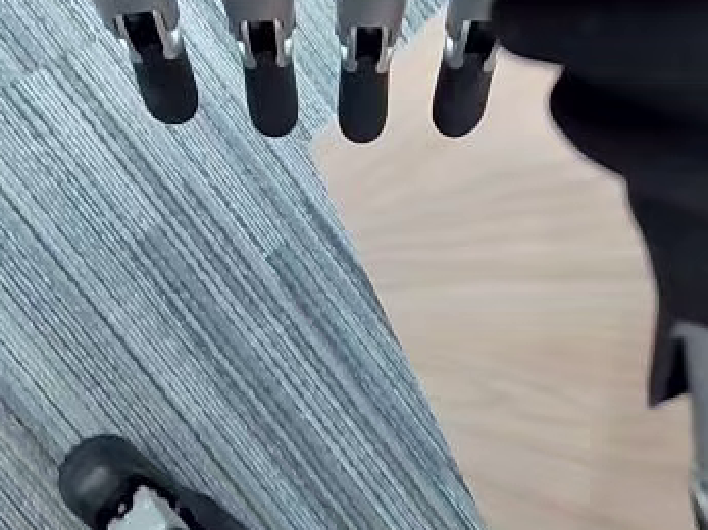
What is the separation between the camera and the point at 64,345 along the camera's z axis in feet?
1.510

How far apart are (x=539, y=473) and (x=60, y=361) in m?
0.342

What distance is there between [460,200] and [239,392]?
0.269 meters

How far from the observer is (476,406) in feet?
1.353

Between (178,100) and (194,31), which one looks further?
(194,31)

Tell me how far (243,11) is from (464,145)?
0.173 m

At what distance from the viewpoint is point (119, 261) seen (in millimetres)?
479

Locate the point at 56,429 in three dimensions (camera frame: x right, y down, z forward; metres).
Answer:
(-0.215, 0.119, 0.453)

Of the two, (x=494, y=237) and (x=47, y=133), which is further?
(x=47, y=133)

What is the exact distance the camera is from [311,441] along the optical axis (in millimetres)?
515

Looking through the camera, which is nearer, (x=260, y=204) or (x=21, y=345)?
(x=21, y=345)

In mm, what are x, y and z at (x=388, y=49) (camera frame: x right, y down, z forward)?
(9, -55, 155)

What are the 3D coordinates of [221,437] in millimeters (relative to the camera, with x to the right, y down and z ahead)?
(-104, 135, 491)

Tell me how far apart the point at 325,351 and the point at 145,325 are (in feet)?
0.482

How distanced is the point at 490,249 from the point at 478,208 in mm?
23

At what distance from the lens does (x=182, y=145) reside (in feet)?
1.649

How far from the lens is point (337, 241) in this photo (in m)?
0.539

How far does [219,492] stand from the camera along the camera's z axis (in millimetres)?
487

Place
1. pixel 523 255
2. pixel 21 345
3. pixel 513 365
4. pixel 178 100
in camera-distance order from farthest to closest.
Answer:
pixel 21 345, pixel 513 365, pixel 523 255, pixel 178 100

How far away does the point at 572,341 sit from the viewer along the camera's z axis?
0.954ft

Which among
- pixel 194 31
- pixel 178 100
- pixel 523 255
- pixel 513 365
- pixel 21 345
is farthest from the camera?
pixel 194 31

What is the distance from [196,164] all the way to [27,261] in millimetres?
147

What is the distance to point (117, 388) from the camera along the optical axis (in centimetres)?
46.9
